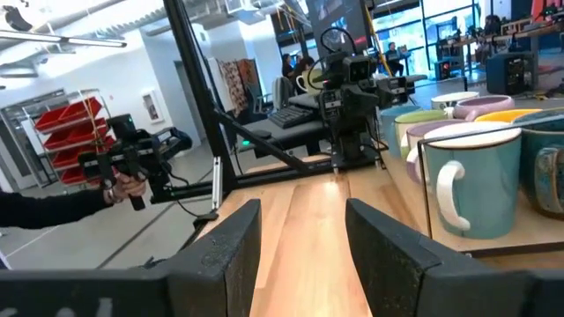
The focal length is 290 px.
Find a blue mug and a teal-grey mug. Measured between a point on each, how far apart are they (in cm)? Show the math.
Blue mug: at (472, 162), depth ≈ 29.3 cm
Teal-grey mug: at (541, 177), depth ≈ 28.0 cm
Difference in the image plane ≈ 6.1 cm
Depth difference = 29.3 − 28.0 = 1.3 cm
Distance = √(difference in the image plane² + depth difference²) = √(6.1² + 1.3²) = 6.2 cm
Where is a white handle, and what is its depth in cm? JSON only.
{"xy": [451, 173], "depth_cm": 29.7}
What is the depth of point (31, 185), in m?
5.313
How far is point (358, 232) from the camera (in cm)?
9.4
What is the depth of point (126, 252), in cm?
249.5
